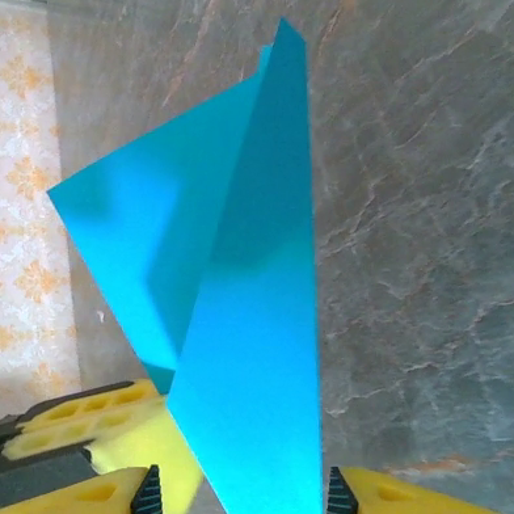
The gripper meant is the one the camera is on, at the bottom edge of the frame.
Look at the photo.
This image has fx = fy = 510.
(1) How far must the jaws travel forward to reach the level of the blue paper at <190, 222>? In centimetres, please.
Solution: 6.4
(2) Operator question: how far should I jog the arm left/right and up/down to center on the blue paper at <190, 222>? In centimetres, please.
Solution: 1.5 to the left, then 3.1 up
